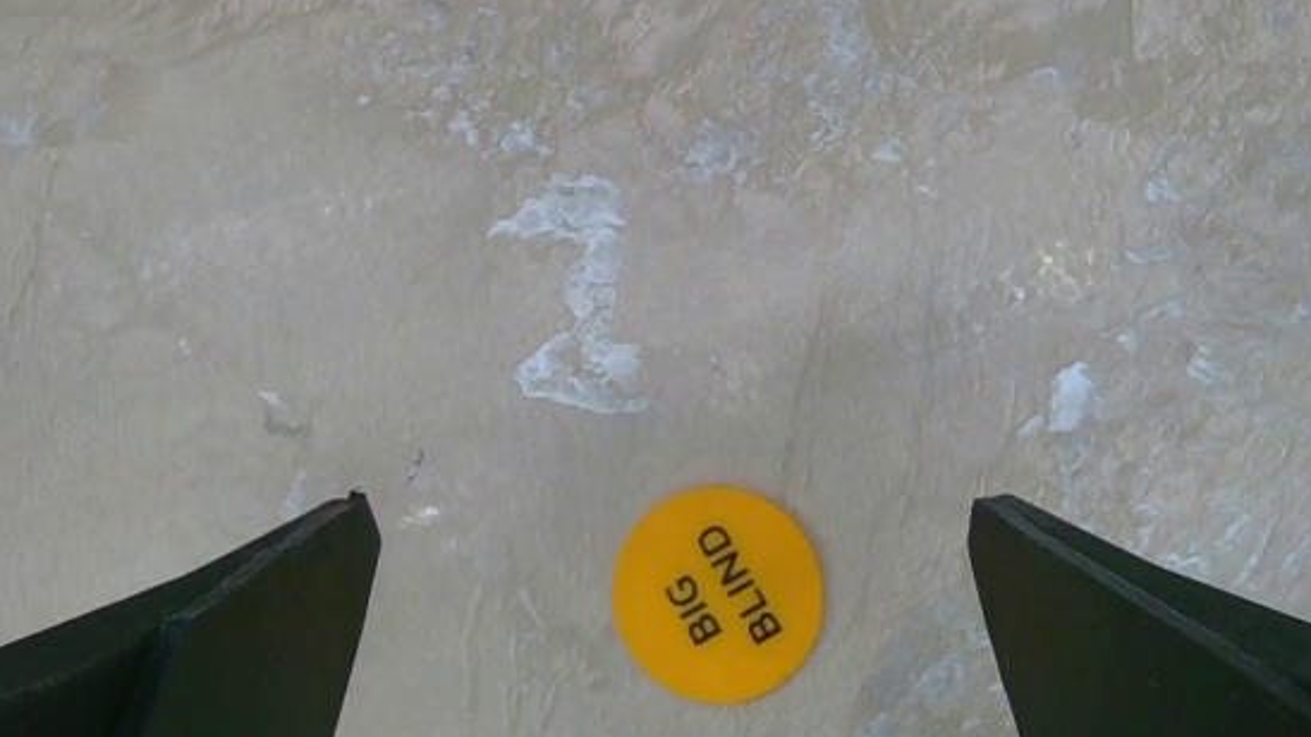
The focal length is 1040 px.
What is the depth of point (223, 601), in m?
0.097
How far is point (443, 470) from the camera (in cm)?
25.3
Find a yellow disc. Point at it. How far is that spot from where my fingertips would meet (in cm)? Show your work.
Where the fingertips would meet: at (671, 516), depth ≈ 14.6 cm
Yellow disc: at (716, 570), depth ≈ 24.0 cm
Forward = object depth - fingertip depth = 24.0 - 14.6 = 9.4 cm
Right of the fingertips ≈ 0.9 cm
Down from the fingertips ≈ 3.6 cm
Straight-line distance = √(forward² + right² + down²) = √(9.4² + 0.9² + 3.6²) = 10.1 cm
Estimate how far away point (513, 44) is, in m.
0.262
